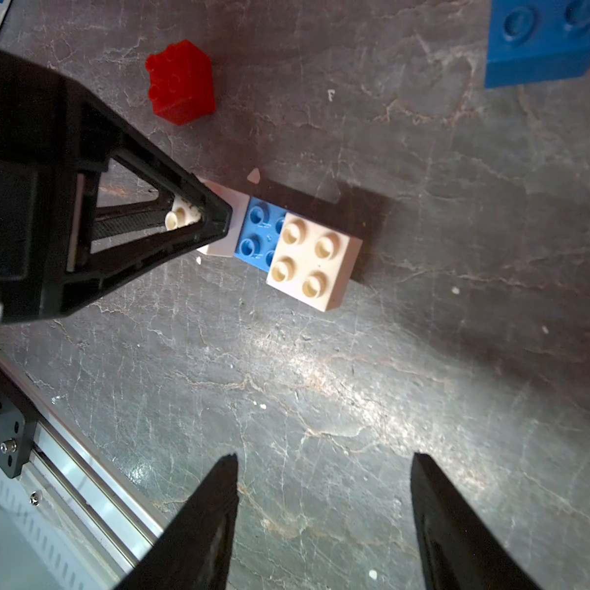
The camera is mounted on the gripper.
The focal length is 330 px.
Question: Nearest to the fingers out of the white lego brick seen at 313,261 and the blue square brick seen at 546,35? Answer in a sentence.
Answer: Considering the white lego brick seen at 313,261 and the blue square brick seen at 546,35, the one nearest the gripper tips turns out to be the white lego brick.

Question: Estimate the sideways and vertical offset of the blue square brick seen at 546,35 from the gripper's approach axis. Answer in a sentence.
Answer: Aligning the claw with the blue square brick seen at 546,35 in the end effector's frame takes 70 mm right and 108 mm up.

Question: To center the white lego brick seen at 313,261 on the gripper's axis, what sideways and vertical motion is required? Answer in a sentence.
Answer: The in-plane displacement from the gripper axis to the white lego brick seen at 313,261 amounts to 4 mm left and 35 mm up.

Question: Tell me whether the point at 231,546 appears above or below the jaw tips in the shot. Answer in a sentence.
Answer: In the shot, the point at 231,546 is below the jaw tips.

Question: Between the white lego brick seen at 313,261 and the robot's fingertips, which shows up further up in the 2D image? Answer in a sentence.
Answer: The white lego brick seen at 313,261 is further up in the 2D image.

